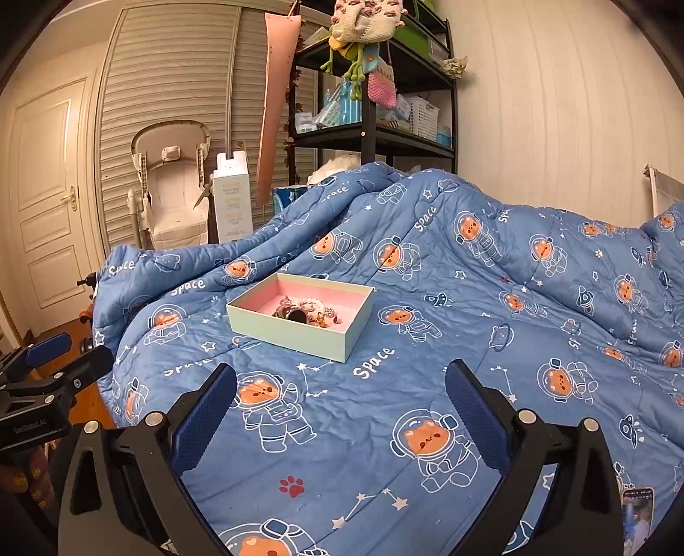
how far away is the point at (318,469) from the camera in this shot
In cm, please.
About 19.2 centimetres.

Could you estimate how far the point at (322,495) is from the camera in cm?
About 16.8 centimetres.

Need depth of the point at (249,100) from the camera. In cm, please.
About 137.1 centimetres.

What distance is the point at (323,128) from the camera at in cm?
About 98.7 centimetres.

Which is closer to the camera if you compare the point at (119,290) and the point at (179,366)?
The point at (179,366).

